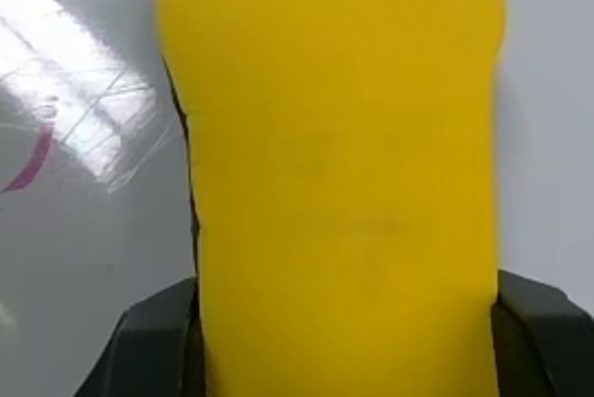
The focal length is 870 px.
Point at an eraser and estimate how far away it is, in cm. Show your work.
Pixel: (338, 341)
Edge pixels: (198, 254), (496, 238)
Size in the image = sqrt((496 - 198)^2 + (254 - 238)^2) = 298 px
Real size ≈ 3.1 cm
Distance from the camera = focal length * real size / size in the image = 870 * 3.1 / 298 = 9.1 cm
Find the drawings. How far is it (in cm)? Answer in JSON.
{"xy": [40, 152], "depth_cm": 11.4}
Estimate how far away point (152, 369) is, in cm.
7.6
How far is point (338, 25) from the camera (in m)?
0.095
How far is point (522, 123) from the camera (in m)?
0.113
